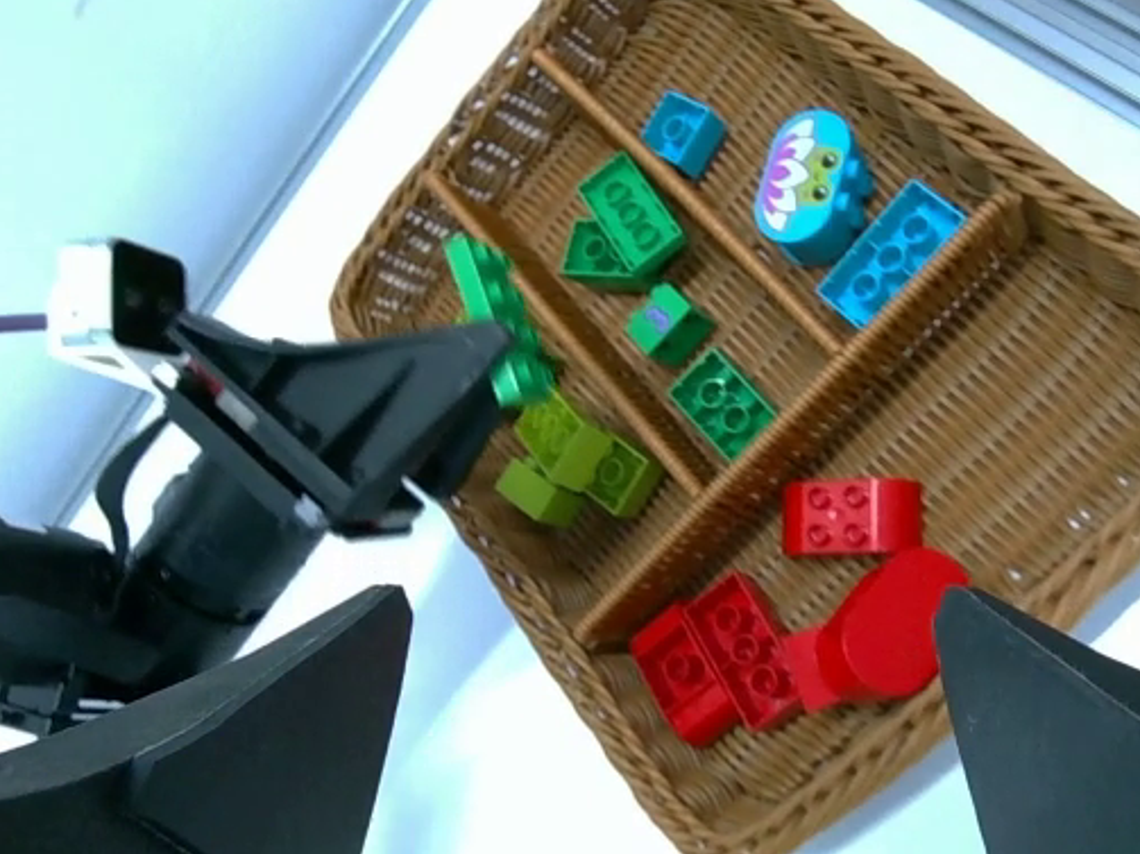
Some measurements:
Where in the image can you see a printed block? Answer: column 805, row 173
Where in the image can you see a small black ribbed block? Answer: No small black ribbed block in view, so I can't say.
